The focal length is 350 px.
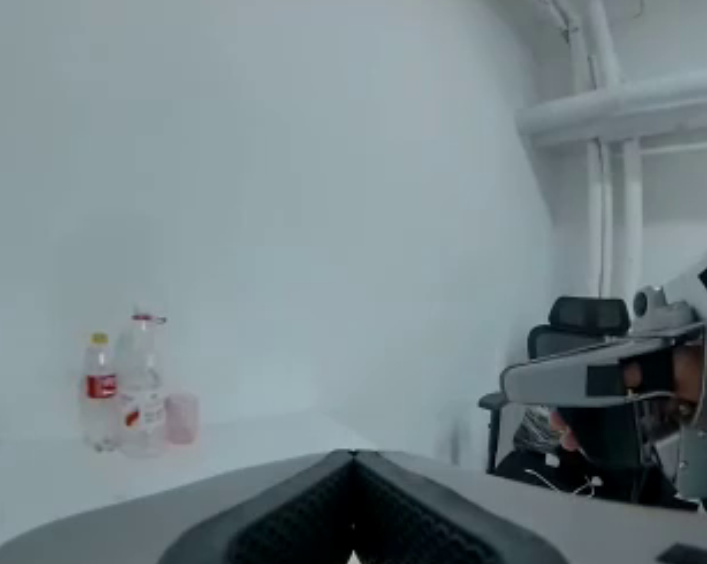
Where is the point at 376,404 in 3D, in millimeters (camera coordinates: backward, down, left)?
(-1125, 410, -78)

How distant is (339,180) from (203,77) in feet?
1.522

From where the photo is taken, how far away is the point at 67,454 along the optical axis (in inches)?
21.21

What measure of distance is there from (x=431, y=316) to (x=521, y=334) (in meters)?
0.810

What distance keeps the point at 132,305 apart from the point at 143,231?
162 mm

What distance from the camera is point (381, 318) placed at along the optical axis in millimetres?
1123

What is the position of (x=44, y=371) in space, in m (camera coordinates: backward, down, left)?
(-0.556, 0.183, 0.628)

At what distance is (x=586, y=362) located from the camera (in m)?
0.183

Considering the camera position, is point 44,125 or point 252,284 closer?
point 44,125

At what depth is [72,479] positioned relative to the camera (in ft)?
1.544

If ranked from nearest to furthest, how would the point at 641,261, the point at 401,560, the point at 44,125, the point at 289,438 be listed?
the point at 401,560
the point at 44,125
the point at 289,438
the point at 641,261

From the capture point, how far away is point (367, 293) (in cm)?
108.0

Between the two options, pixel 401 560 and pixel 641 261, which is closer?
pixel 401 560

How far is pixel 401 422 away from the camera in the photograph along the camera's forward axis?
1208mm

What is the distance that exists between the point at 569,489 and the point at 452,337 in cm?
74.5

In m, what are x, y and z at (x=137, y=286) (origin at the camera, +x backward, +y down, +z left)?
(-0.676, 0.010, 0.466)

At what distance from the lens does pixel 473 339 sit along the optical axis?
147.0 cm

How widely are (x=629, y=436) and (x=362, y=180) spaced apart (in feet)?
3.194

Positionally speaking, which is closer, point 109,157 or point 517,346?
point 109,157

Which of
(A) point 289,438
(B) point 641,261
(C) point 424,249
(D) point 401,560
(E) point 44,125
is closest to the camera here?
(D) point 401,560

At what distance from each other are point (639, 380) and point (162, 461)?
77.1 centimetres

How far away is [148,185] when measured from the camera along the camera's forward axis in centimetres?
68.1

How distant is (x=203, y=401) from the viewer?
0.776m
